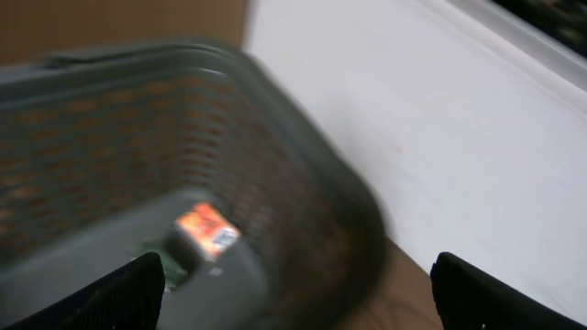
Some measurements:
Estimate, in the real 3D scene, the distance from the spot at pixel (x=453, y=259) to the spot at pixel (x=261, y=126). Use centimetres. Tell me briefly.
Looks like 25.3 cm.
How far is the spot at pixel (x=551, y=123) from where the picture was taken (centimetres)? Tell me briefly.
It's 31.9 cm away.
What depth does the camera see the spot at pixel (x=492, y=197) at (centimetres)? Tell me briefly.
I'd estimate 39.7 cm.
does the camera sit more than 20 cm from the spot at pixel (x=261, y=126)
(yes/no)
Yes.
Which is nearer to the camera, would you say: the spot at pixel (x=453, y=259) or the spot at pixel (x=114, y=76)? Tell me briefly.
Closer: the spot at pixel (x=453, y=259)
What distance is the spot at pixel (x=487, y=38) from the camera at (centimetres)? Tell me briefly.
It's roughly 32.4 cm from the lens.
